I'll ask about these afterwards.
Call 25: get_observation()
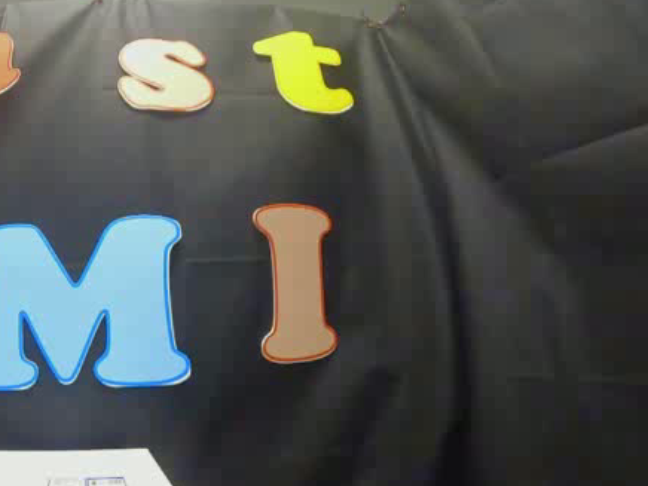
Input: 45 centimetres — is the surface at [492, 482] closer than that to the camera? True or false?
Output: false
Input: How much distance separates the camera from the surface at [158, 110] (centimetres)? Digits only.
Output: 84.9
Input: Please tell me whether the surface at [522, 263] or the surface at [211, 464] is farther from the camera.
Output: surface at [522, 263]
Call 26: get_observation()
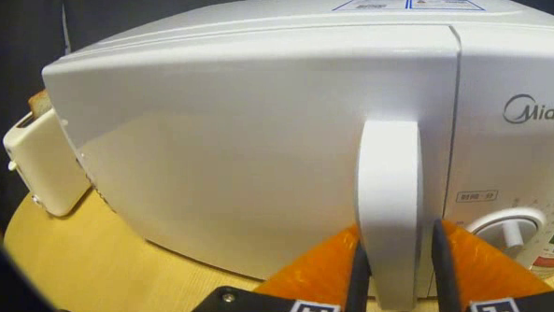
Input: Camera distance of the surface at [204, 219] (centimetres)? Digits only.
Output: 20.1
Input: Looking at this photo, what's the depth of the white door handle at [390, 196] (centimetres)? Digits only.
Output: 9.4
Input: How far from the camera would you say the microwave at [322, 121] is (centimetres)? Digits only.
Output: 11.1
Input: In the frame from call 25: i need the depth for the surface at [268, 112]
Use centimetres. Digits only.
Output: 94.0
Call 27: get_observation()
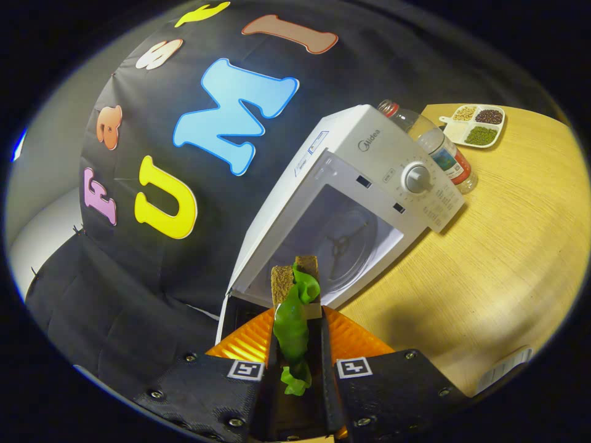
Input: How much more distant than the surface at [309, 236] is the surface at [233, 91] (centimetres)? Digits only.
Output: 12.6
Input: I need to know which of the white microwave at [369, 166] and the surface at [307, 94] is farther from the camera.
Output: surface at [307, 94]
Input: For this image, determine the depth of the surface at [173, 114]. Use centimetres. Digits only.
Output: 46.1
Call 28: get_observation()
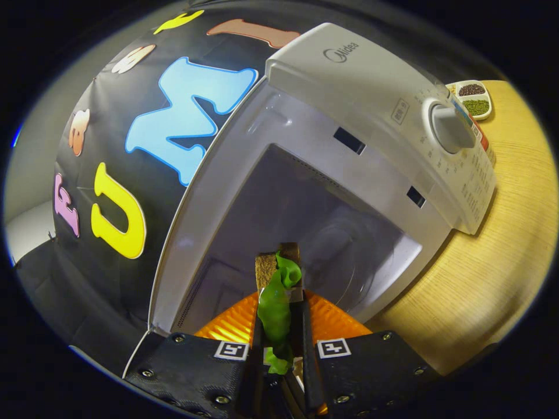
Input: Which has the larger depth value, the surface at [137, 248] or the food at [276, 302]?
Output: surface at [137, 248]
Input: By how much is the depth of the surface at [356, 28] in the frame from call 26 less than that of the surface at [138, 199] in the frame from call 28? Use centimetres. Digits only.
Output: 33.6
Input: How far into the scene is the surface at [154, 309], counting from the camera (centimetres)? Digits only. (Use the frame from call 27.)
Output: 69.6
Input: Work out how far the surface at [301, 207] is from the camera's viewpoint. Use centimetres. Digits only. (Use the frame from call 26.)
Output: 15.0
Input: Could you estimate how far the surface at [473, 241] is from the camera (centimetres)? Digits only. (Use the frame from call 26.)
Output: 10.3
